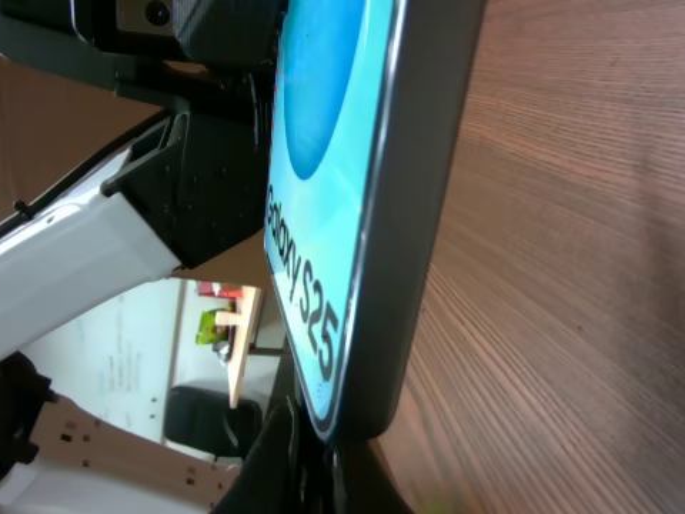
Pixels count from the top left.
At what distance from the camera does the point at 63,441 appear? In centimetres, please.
Maybe 31.0 cm.

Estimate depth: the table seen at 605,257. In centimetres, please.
Roughly 27.7 cm from the viewpoint.

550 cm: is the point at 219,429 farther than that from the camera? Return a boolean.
False

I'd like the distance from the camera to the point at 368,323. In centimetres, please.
That's 5.6 cm.

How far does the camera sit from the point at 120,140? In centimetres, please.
Maybe 23.5 cm.

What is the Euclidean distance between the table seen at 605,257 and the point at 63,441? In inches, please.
About 14.6 in.

